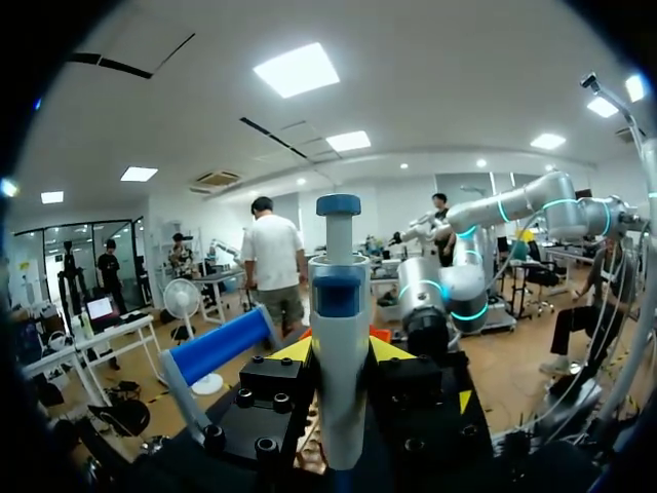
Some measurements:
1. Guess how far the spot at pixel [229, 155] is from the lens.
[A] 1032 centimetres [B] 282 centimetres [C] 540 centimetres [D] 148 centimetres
B
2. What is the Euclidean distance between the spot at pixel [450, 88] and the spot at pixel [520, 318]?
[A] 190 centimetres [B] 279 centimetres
B
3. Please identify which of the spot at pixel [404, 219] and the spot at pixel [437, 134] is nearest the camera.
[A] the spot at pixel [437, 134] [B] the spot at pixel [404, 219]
A
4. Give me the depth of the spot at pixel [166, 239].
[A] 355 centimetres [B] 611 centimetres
A
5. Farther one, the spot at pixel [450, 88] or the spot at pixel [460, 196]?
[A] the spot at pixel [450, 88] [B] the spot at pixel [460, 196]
B
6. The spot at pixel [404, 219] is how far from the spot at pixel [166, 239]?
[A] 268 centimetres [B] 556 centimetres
B
